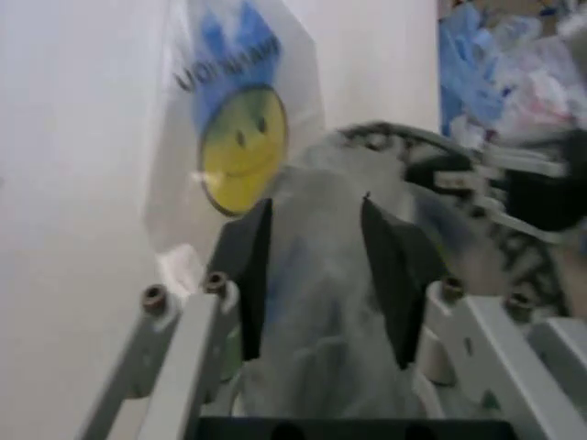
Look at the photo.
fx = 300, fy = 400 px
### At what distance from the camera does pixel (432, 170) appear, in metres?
0.26 m

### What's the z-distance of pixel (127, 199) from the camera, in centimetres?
32 cm

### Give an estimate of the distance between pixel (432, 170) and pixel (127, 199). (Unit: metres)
0.31 m

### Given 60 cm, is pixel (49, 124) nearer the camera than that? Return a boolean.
true

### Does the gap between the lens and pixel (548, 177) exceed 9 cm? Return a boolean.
true

